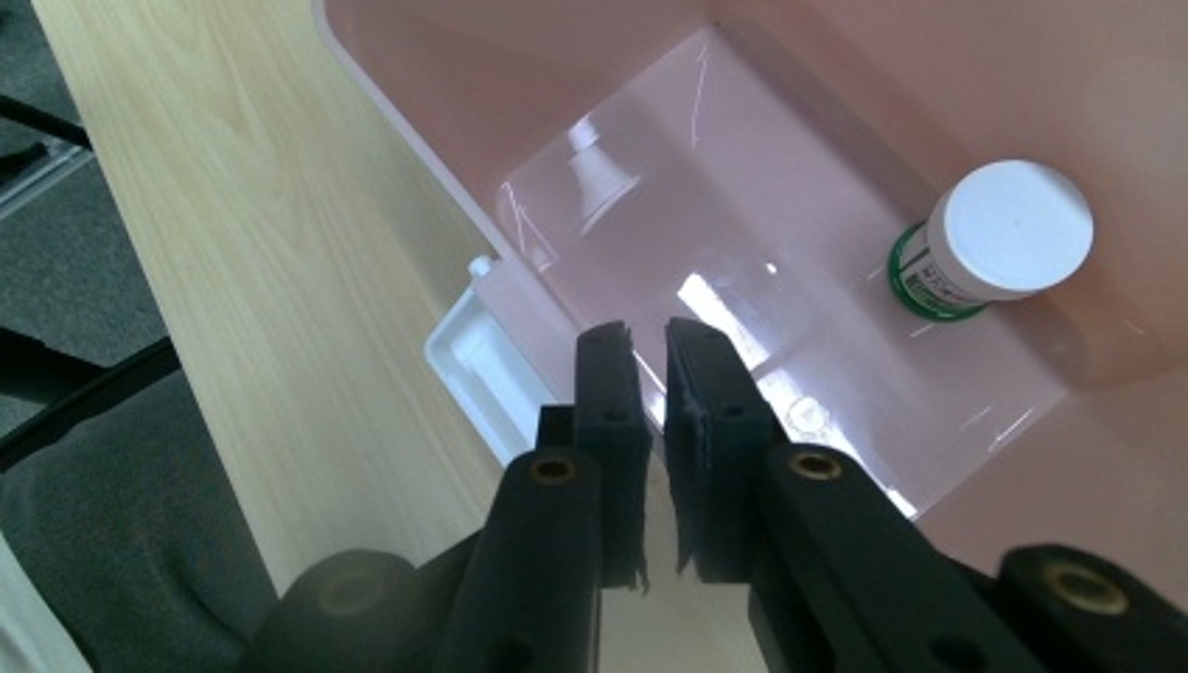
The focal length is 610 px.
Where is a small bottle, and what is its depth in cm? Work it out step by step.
Pixel: (1001, 245)
Edges: (964, 176), (1009, 297)
Size in the image = √((1009 - 964)² + (297 - 176)²) = 129 px
Actual size ≈ 3.9 cm
Depth = focal length · actual size / size in the image = 610 · 3.9 / 129 = 18.4 cm
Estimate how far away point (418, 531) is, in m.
0.24
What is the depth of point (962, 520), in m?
0.21
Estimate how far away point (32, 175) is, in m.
1.08
